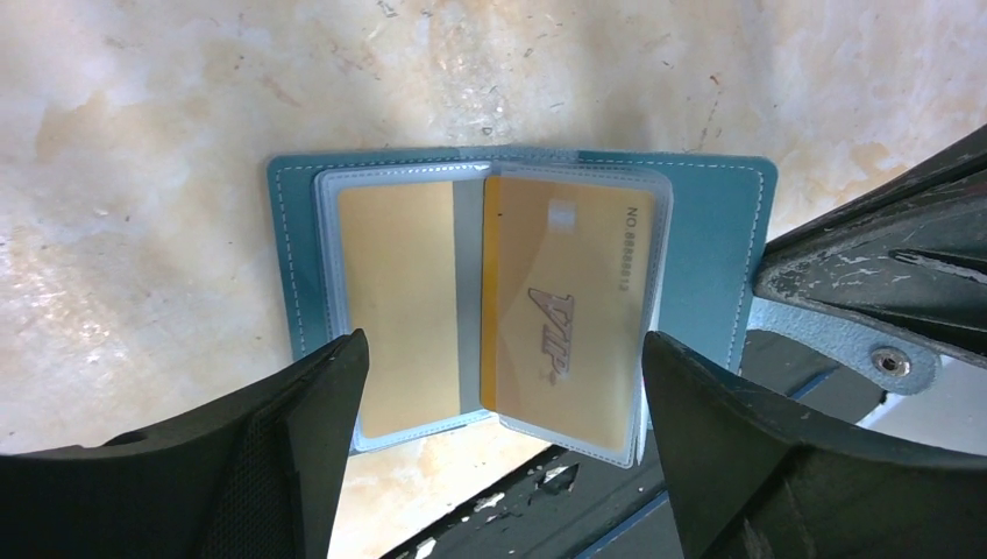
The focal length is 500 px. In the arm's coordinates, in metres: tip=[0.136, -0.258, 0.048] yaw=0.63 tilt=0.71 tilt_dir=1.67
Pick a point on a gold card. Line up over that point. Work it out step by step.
Gold card: at (396, 218)
Going straight down, the gripper lands at: (469, 315)
Gap right in the picture ≈ -0.023 m
Gap up in the picture ≈ 0.036 m
Picture right, in the arm's axes = (cos(yaw), sin(yaw)) = (cos(0.63), sin(0.63)) = (0.808, 0.589)
Picture up, in the arm's axes = (-sin(yaw), cos(yaw)) = (-0.589, 0.808)
Move = gap right · picture right + gap up · picture up = -0.023 · (0.808, 0.589) + 0.036 · (-0.589, 0.808) = (-0.040, 0.016) m
New position = tip + move = (0.136, -0.258) + (-0.040, 0.016) = (0.096, -0.242) m
Length of the move = √((-0.040)² + 0.016²) = 0.043 m
Already lined up (within 0.02 m)? 0.043 ≥ 0.02, so no
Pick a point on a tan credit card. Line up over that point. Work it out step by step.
Tan credit card: at (567, 232)
Going straight down, the gripper lands at: (469, 315)
Gap right in the picture ≈ 0.022 m
Gap up in the picture ≈ 0.032 m
Picture right, in the arm's axes = (cos(yaw), sin(yaw)) = (cos(0.63), sin(0.63)) = (0.808, 0.589)
Picture up, in the arm's axes = (-sin(yaw), cos(yaw)) = (-0.589, 0.808)
Move = gap right · picture right + gap up · picture up = 0.022 · (0.808, 0.589) + 0.032 · (-0.589, 0.808) = (-0.001, 0.039) m
New position = tip + move = (0.136, -0.258) + (-0.001, 0.039) = (0.135, -0.219) m
Length of the move = √((-0.001)² + 0.039²) = 0.039 m
Already lined up (within 0.02 m)? 0.039 ≥ 0.02, so no
